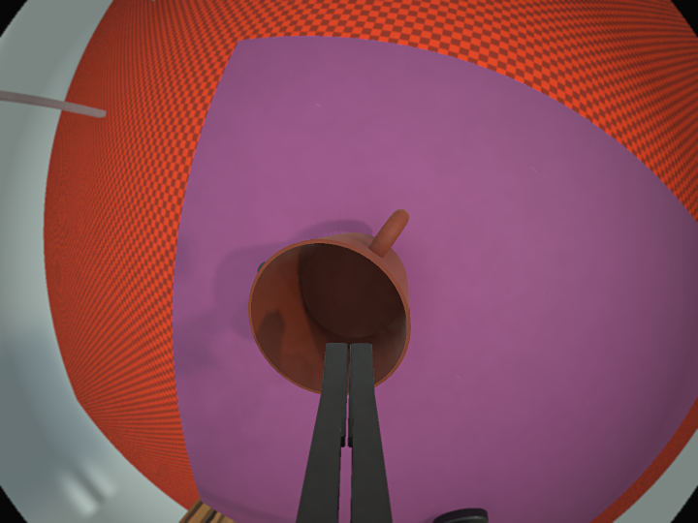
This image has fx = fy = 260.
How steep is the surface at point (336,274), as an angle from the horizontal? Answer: Approximately 0°
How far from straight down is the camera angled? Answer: Approximately 14°
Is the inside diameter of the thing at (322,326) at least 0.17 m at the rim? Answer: No
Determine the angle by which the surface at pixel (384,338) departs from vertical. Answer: Approximately 0°
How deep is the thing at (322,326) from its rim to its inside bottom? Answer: Approximately 0.08 m
